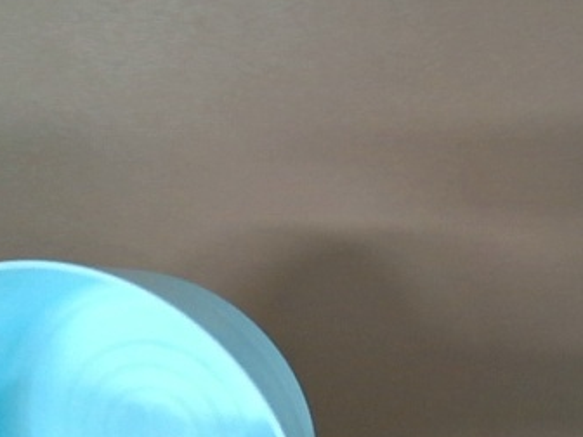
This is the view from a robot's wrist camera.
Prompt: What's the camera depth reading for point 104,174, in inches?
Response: approximately 10.6 inches

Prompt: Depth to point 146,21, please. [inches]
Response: approximately 10.0 inches

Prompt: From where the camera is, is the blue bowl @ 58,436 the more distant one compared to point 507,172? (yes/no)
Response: no

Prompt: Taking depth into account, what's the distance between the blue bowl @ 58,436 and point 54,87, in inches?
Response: approximately 5.3 inches

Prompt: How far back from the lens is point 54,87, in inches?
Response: approximately 10.5 inches

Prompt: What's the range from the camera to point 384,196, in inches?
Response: approximately 9.8 inches

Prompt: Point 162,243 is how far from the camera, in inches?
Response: approximately 10.6 inches

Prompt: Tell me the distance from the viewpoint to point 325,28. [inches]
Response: approximately 9.5 inches

